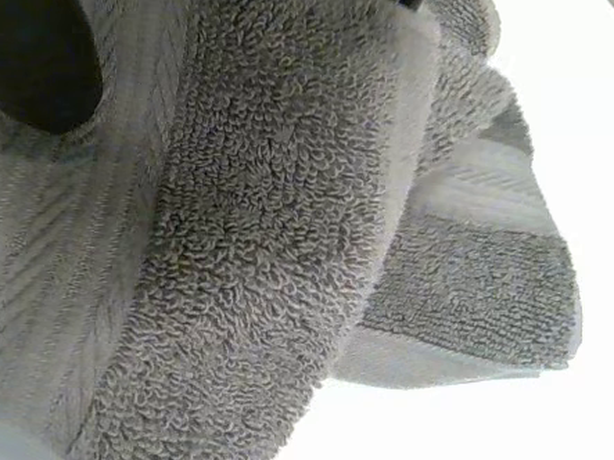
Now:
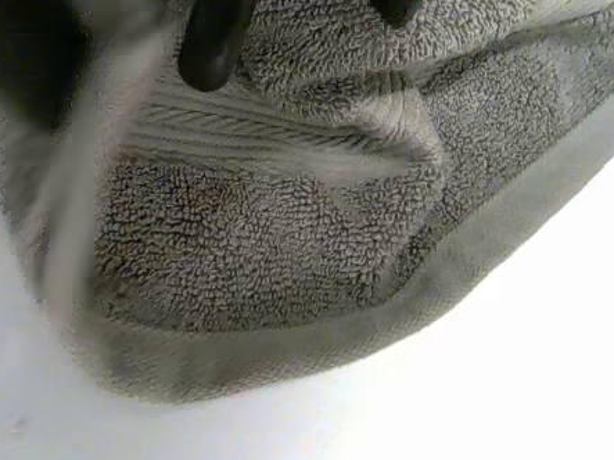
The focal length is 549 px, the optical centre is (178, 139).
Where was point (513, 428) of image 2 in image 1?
out of view
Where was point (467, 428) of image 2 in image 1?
out of view
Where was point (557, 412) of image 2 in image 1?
out of view
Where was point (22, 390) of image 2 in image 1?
out of view
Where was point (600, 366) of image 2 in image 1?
out of view
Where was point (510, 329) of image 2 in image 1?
out of view
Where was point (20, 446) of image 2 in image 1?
out of view
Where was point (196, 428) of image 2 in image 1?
out of view
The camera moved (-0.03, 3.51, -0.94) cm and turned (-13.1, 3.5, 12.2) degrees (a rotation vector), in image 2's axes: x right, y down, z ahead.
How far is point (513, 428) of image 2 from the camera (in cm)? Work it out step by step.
In image 1: out of view, so can't triangulate
Estimated depth ≈ 33.1 cm
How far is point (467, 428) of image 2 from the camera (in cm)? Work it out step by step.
In image 1: out of view, so can't triangulate
Estimated depth ≈ 32.5 cm
